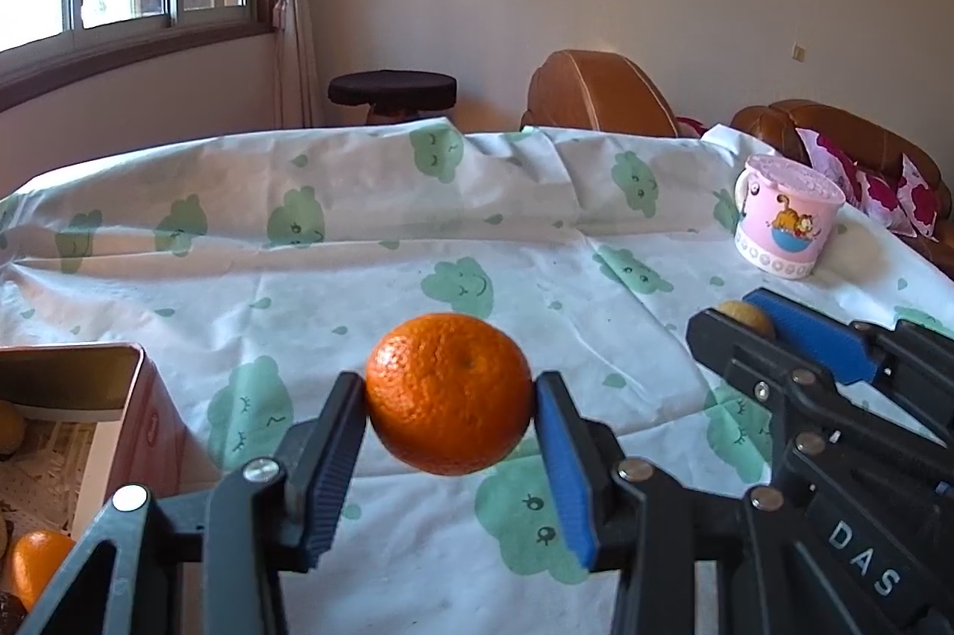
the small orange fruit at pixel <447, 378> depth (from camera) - 10.7 centimetres
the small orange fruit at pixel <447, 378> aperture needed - 4.1 centimetres
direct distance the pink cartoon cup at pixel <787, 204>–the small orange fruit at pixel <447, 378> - 34.2 centimetres
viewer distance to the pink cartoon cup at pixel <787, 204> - 29.4 centimetres
